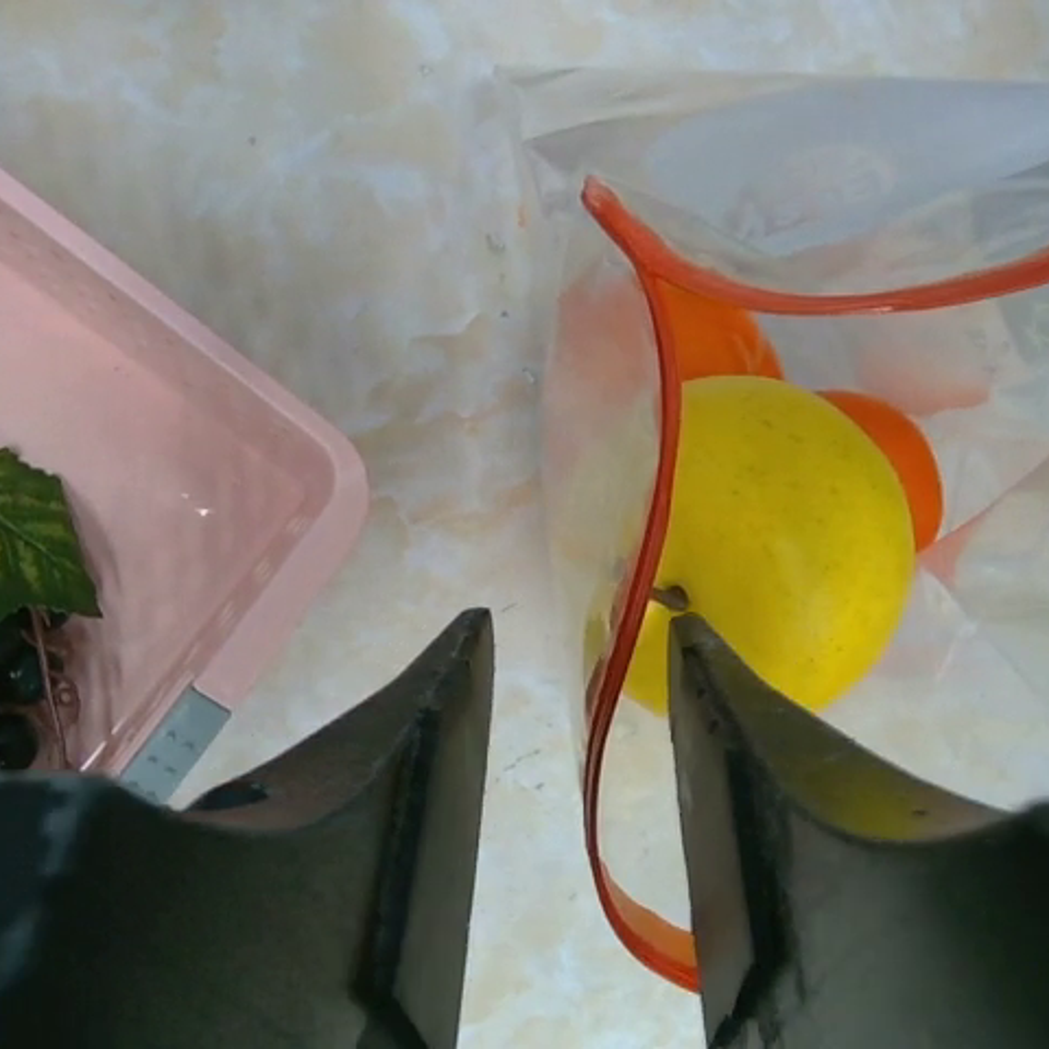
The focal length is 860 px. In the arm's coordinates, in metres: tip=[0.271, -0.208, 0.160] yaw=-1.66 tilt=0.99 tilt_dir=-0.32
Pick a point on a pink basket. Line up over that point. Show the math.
Pink basket: pixel (219, 497)
Going straight down, the gripper lands at: (446, 615)
Gap right in the image ≈ -0.072 m
Gap up in the image ≈ 0.038 m
Image right, in the arm's axes = (cos(yaw), sin(yaw)) = (cos(-1.66), sin(-1.66)) = (-0.089, -0.996)
Image up, in the arm's axes = (-sin(yaw), cos(yaw)) = (0.996, -0.089)
Move = gap right × image right + gap up × image up = -0.072 × (-0.089, -0.996) + 0.038 × (0.996, -0.089) = (0.044, 0.068) m
Target = tip + move = (0.271, -0.208) + (0.044, 0.068) = (0.315, -0.140) m
Length of the move = √(0.044² + 0.068²) = 0.081 m
Already lined up (within 0.02 m)? 0.081 ≥ 0.02, so no
